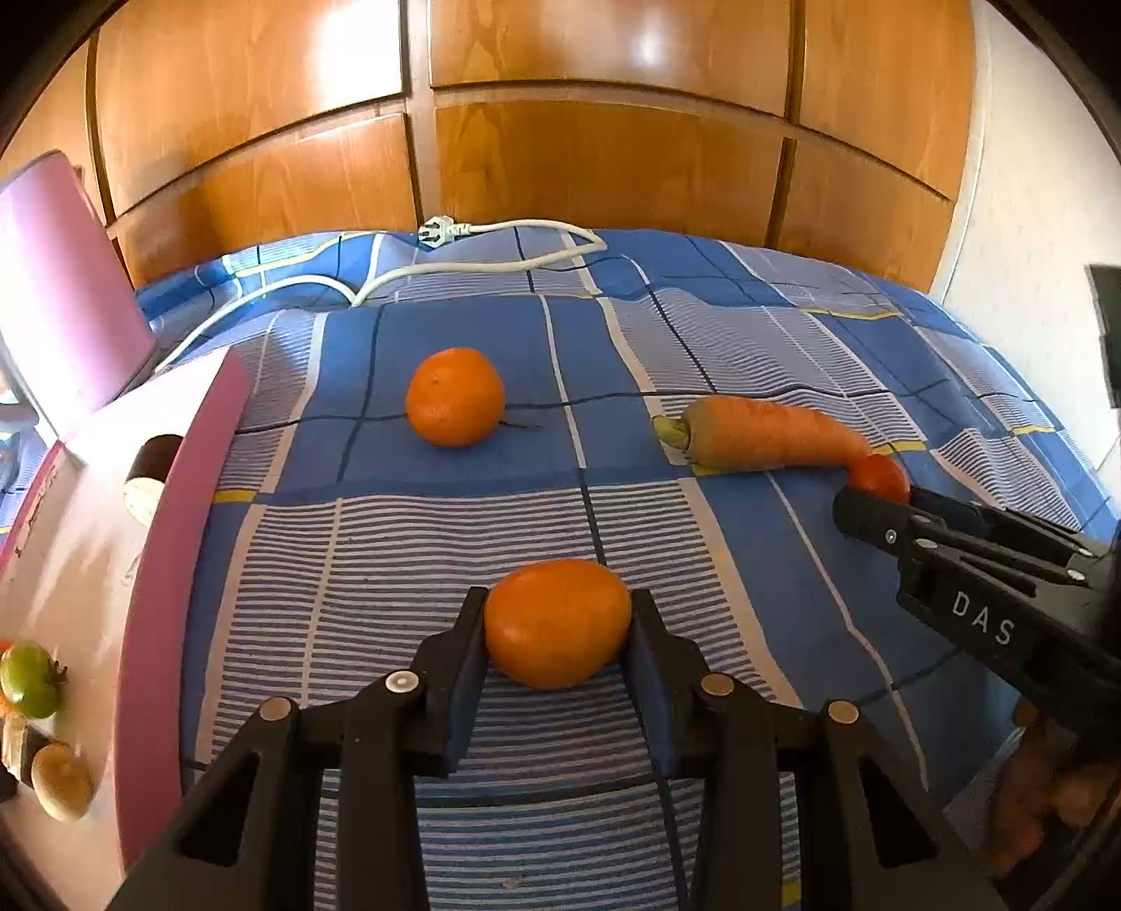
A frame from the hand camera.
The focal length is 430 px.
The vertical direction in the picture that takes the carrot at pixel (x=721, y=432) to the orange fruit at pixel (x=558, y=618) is down.
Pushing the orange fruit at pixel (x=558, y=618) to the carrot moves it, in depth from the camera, farther
